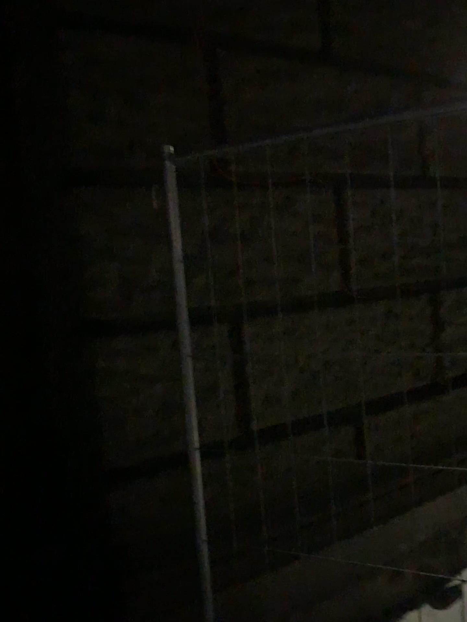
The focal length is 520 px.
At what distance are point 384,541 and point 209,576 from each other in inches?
34.4

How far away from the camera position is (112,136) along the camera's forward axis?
1.75 meters

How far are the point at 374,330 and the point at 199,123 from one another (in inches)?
46.9

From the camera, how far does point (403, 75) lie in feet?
8.19

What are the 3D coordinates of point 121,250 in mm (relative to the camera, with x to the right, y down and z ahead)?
(-378, -184, 1768)

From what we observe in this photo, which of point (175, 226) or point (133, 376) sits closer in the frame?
point (175, 226)

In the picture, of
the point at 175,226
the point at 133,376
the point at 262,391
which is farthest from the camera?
the point at 262,391

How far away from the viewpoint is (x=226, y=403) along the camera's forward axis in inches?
79.1

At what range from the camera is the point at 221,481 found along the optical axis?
198cm

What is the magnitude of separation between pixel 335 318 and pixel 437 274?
0.75 m

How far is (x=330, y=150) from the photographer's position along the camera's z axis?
7.33 ft

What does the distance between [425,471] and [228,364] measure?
127cm

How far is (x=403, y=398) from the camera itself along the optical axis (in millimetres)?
2521

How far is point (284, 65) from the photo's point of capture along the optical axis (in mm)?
2113

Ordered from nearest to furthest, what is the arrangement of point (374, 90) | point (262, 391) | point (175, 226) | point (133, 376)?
point (175, 226) → point (133, 376) → point (262, 391) → point (374, 90)

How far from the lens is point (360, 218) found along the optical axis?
232cm

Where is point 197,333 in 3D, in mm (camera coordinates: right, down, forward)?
(-132, 107, 1928)

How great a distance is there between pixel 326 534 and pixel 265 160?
5.18ft

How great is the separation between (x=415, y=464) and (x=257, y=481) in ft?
3.07

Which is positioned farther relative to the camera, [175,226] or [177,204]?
[177,204]

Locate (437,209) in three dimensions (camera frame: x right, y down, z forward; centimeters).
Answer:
(103, -48, 261)

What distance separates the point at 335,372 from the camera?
7.39 feet
